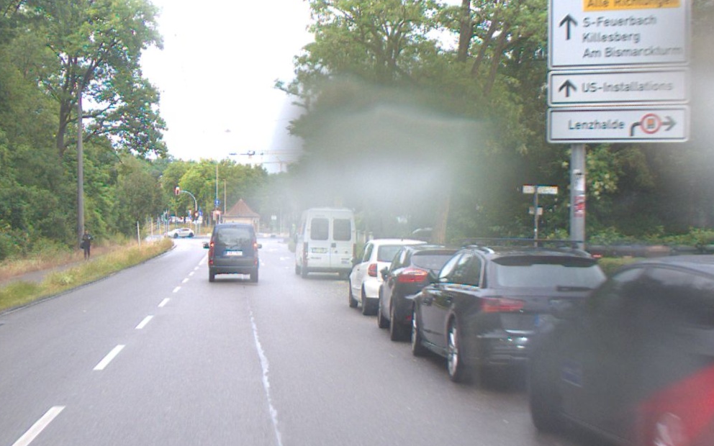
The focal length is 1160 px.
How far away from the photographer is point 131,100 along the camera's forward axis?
2968 inches

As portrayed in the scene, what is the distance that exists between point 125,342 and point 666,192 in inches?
1040

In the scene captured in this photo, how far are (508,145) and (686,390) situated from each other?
31866mm

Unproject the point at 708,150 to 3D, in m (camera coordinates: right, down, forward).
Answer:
(10.90, -2.15, 37.28)

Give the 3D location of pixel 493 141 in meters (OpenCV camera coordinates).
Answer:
(4.05, -2.33, 35.18)

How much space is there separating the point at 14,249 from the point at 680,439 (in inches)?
1951

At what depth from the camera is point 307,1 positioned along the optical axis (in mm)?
33047

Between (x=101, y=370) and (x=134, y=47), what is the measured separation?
61910mm

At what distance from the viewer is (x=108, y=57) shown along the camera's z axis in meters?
74.3

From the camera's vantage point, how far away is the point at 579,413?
9567 millimetres

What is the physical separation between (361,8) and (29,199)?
115 feet

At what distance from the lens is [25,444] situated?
26.9 ft

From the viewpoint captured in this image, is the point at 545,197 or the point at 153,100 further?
the point at 153,100

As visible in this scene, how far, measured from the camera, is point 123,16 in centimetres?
7207

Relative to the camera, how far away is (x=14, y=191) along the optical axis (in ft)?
200

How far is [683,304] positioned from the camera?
251 inches

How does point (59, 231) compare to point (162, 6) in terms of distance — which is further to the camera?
point (162, 6)

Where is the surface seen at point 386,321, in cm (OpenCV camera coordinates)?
(50, 169, 2082)

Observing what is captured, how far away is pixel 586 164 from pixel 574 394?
29.0 metres

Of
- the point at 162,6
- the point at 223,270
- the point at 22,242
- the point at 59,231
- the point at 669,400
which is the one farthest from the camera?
the point at 162,6

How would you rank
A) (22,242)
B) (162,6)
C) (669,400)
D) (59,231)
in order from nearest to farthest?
(669,400), (22,242), (59,231), (162,6)

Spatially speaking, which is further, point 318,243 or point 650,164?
point 318,243

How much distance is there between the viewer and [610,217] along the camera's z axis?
38.8 metres
